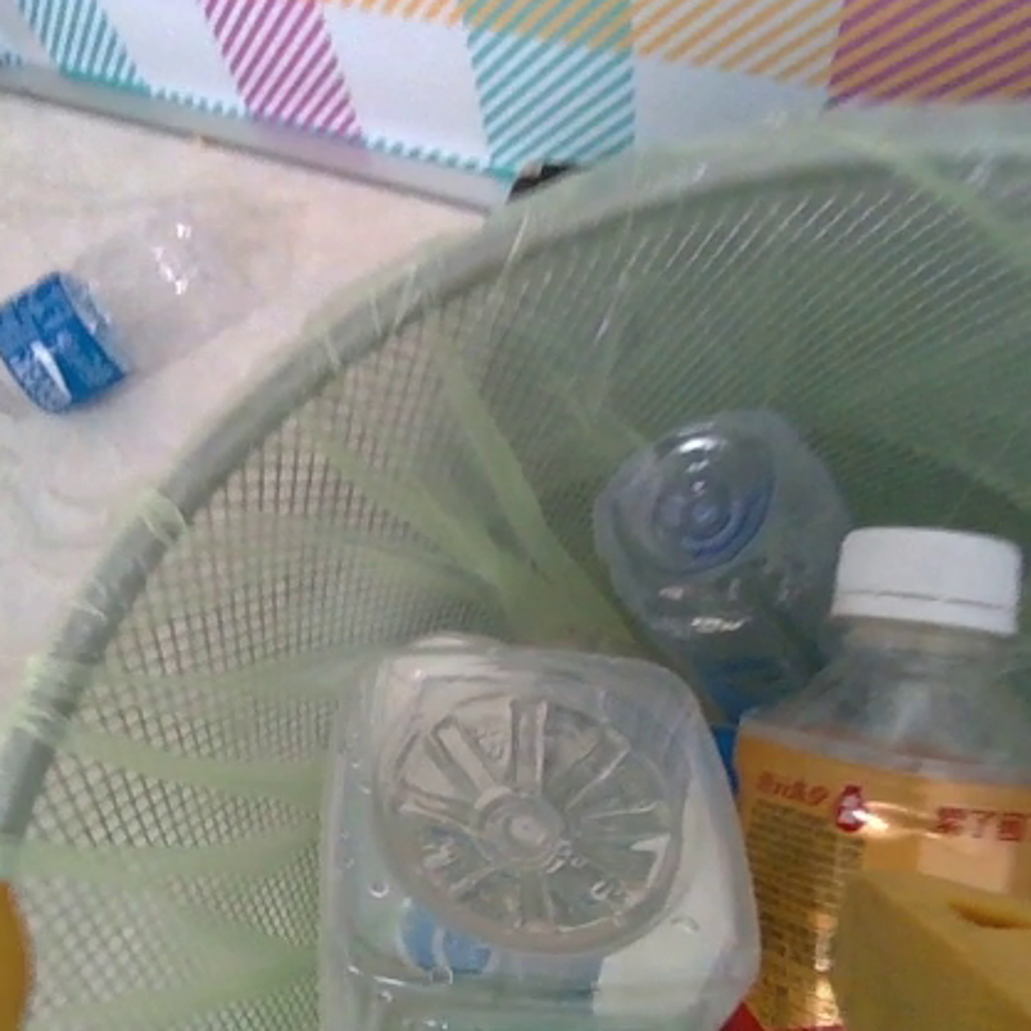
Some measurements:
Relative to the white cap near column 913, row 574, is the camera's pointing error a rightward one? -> no
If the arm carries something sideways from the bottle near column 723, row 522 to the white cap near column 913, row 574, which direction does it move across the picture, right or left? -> right
